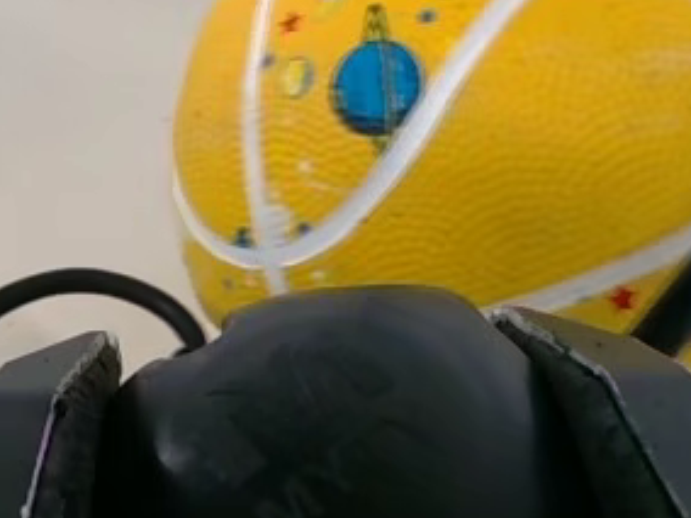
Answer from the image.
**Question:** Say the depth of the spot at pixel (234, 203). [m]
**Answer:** 0.213 meters

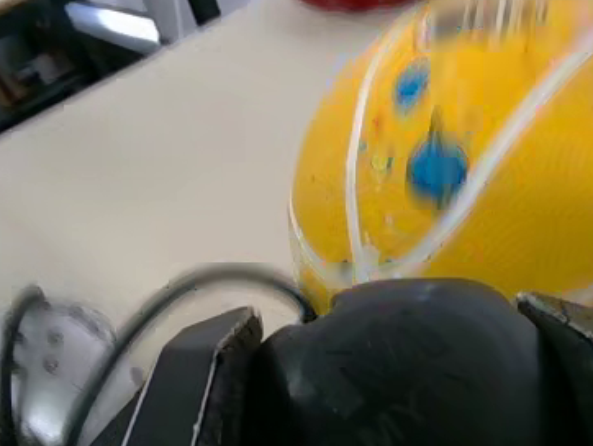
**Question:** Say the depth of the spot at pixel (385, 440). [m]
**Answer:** 0.067 meters

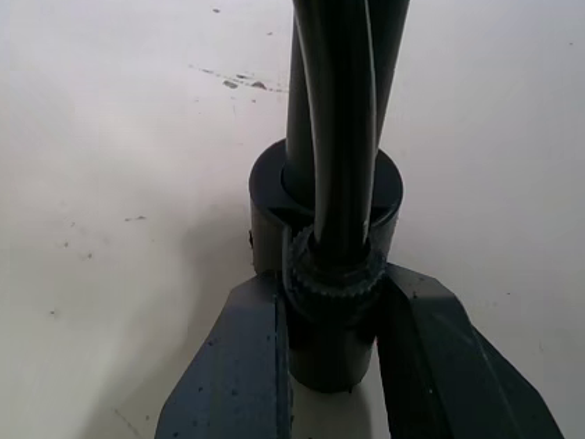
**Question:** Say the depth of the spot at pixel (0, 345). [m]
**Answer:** 0.100 meters

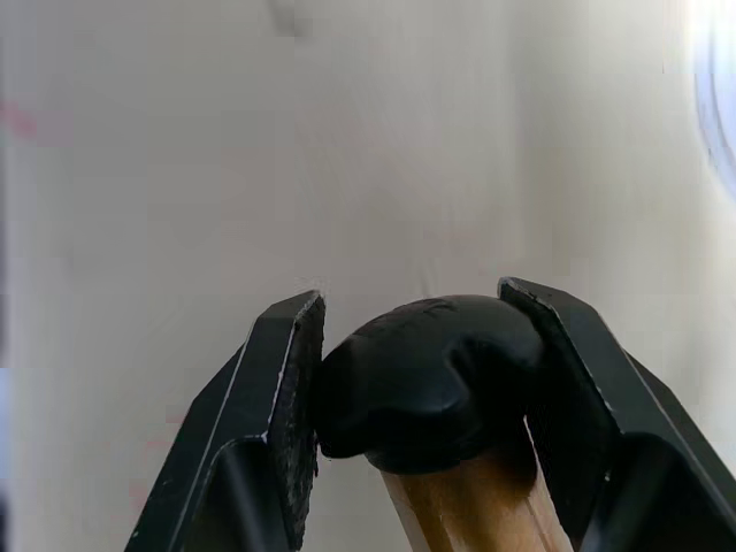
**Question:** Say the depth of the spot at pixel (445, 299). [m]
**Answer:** 0.078 meters

